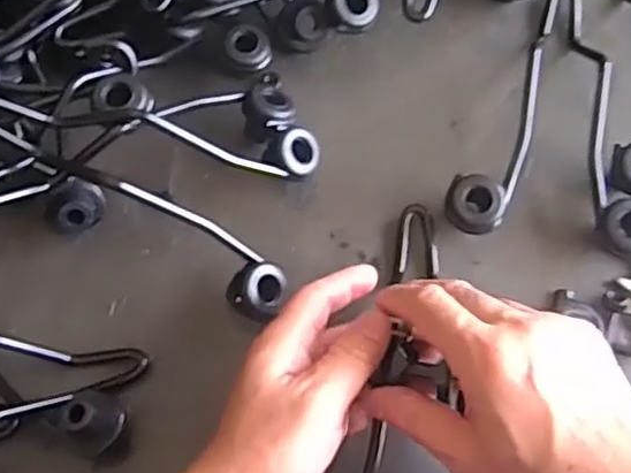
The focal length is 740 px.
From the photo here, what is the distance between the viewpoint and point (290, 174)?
44.9 cm

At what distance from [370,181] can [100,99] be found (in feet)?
0.564

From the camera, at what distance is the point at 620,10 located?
0.509 metres

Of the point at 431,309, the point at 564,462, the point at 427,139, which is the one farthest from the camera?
the point at 427,139

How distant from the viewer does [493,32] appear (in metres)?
0.509

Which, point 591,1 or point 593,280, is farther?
point 591,1

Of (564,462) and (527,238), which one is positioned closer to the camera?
(564,462)

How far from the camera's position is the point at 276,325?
1.234ft

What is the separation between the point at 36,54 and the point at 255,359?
252 mm

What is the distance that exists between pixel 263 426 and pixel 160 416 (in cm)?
11.7

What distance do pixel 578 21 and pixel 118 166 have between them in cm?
32.2

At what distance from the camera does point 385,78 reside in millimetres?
505

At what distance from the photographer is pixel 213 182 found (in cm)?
47.1

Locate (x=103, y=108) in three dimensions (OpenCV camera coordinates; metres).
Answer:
(-0.120, -0.072, 0.411)

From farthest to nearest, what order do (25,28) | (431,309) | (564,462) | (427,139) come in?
1. (427,139)
2. (25,28)
3. (431,309)
4. (564,462)

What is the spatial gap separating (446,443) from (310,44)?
267 mm

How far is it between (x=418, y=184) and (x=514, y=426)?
0.188 meters

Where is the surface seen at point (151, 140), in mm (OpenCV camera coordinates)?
(-108, -63, 482)

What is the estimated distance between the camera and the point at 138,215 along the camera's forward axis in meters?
0.468

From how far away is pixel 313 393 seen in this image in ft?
1.111

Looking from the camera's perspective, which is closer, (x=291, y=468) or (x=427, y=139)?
(x=291, y=468)

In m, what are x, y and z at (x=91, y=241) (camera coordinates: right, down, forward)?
(-0.140, 0.003, 0.459)

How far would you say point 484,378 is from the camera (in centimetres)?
32.1
